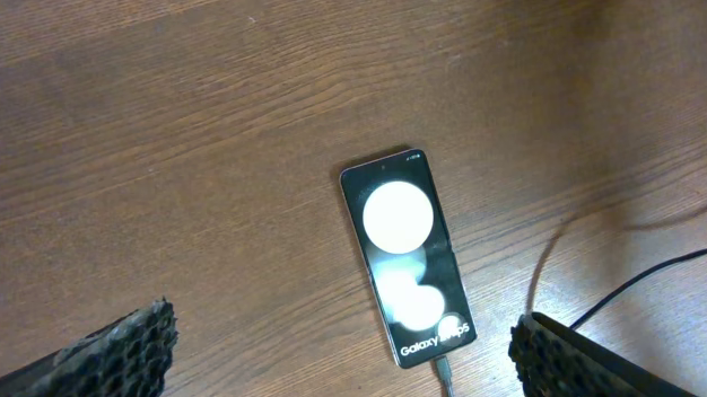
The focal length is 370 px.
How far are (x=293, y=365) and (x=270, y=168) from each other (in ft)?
0.50

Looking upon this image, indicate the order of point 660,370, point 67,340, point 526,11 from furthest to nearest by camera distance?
point 660,370, point 526,11, point 67,340

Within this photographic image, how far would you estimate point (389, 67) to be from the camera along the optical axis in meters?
0.29

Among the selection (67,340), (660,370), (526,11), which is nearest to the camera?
(67,340)

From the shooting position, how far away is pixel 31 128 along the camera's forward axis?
25.3cm

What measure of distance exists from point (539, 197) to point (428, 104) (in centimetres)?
12.5

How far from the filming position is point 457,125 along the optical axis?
0.991 ft

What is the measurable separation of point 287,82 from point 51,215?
0.19 metres

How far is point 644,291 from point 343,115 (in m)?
0.31

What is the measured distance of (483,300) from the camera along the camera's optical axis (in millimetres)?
305

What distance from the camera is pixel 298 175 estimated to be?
282 millimetres

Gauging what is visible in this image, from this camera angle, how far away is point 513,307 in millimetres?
310

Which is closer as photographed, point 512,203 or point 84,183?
point 84,183

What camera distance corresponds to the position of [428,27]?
29.8 centimetres

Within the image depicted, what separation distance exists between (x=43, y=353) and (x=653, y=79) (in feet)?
1.78

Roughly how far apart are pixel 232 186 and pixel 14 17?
0.19m

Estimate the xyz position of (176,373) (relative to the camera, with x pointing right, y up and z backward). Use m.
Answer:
(-0.131, -0.130, -0.268)

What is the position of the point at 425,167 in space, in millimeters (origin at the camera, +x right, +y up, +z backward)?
(56, 25, -290)

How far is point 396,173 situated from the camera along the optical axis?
0.29 meters

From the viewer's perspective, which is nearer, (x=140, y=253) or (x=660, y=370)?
(x=140, y=253)

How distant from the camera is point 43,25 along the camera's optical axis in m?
0.26

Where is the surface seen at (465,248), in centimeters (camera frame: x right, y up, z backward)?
(9.3, -4.1, -30.3)

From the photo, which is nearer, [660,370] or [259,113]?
[259,113]
